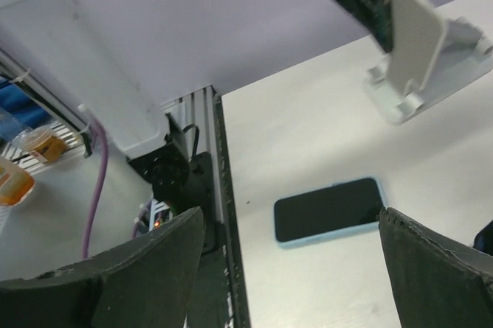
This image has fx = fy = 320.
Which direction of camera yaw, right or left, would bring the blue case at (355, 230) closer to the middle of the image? right
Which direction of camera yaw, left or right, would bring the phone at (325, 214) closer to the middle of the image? right
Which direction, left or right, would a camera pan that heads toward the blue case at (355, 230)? right
